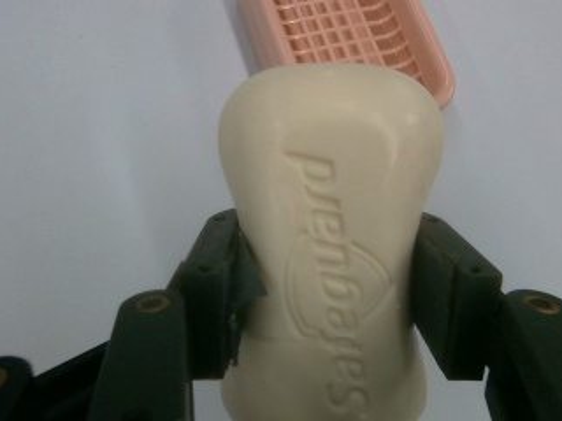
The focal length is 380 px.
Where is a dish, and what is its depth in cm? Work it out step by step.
Pixel: (353, 41)
Edges: (252, 53), (443, 53)
Span in pixels = 443 − 252 = 191 px
Physical span ≈ 9.6 cm
Depth = focal length × physical span ÷ span in pixels = 380 × 9.6 ÷ 191 = 19.1 cm
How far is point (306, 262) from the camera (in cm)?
8.2
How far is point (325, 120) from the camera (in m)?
0.079
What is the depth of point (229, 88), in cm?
20.0
